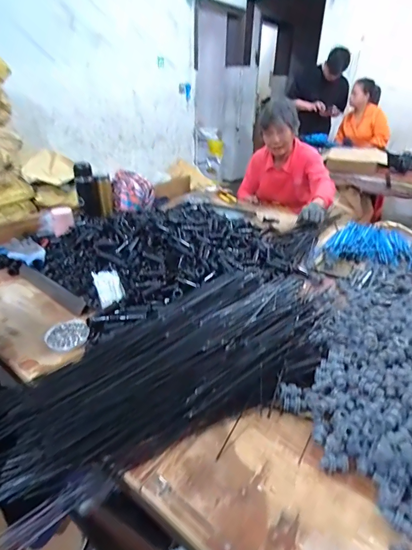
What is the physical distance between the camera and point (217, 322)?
25.87 inches

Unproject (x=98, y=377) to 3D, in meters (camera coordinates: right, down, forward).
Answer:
(-0.176, 0.168, 0.548)

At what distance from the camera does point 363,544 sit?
404 millimetres

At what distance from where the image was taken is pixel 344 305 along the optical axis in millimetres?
802

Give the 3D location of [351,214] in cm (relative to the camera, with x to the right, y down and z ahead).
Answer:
(95.3, -39.8, 218.7)

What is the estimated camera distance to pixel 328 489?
0.457 m

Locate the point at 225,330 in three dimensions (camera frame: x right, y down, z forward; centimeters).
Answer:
(3.6, 10.5, 63.2)

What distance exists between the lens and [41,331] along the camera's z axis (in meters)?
0.745

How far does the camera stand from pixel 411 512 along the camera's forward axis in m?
0.416

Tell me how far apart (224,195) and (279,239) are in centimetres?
57.7

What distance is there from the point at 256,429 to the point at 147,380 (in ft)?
0.634

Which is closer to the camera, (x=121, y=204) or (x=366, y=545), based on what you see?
(x=366, y=545)

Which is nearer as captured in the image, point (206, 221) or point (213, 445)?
point (213, 445)

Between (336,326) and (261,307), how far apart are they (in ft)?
0.612

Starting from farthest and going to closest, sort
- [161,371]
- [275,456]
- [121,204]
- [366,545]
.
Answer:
1. [121,204]
2. [161,371]
3. [275,456]
4. [366,545]

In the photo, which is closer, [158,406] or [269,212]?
[158,406]

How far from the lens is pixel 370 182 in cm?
205.7

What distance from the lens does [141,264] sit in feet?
2.869

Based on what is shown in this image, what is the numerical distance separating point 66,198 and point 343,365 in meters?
1.972

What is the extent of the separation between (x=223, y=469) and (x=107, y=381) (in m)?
0.221

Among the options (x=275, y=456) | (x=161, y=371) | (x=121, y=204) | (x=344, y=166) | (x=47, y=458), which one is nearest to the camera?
(x=47, y=458)

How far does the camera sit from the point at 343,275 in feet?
3.079

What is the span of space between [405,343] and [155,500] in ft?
1.512
